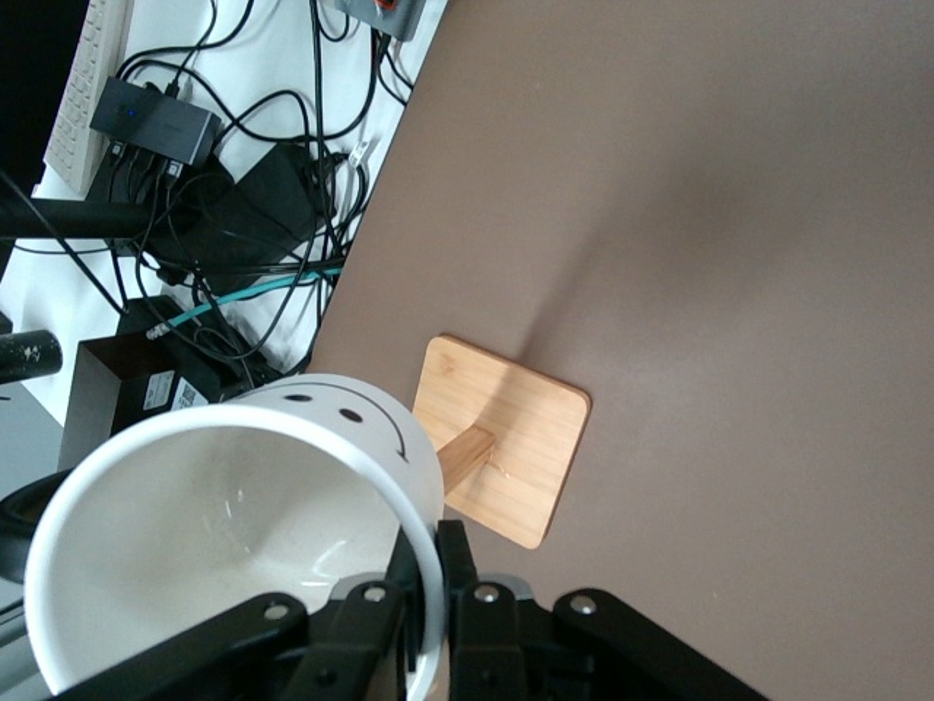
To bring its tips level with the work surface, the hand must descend 13.0 inches.
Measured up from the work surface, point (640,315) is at 0.0 inches.
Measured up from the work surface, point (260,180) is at 1.0 inches.
